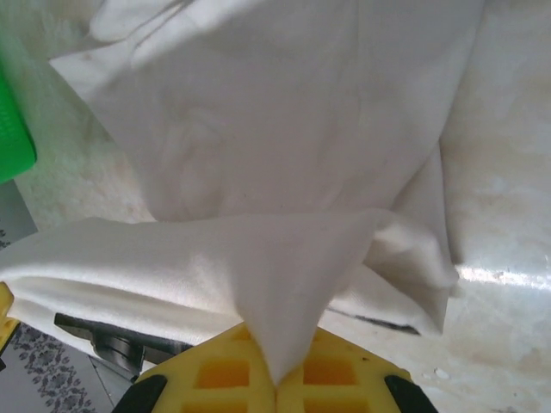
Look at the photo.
Out of point column 312, row 351 and point column 33, row 198, which is closer in? Answer in a sentence.
Of point column 312, row 351 and point column 33, row 198, the shallower in depth is point column 312, row 351.
the depth at point column 16, row 240? Answer in a sentence.
The estimated depth of point column 16, row 240 from the camera is 64.2 cm.
what is distance of point column 372, row 169 to the camera
Answer in a sentence.
The range from the camera to point column 372, row 169 is 19.1 cm.
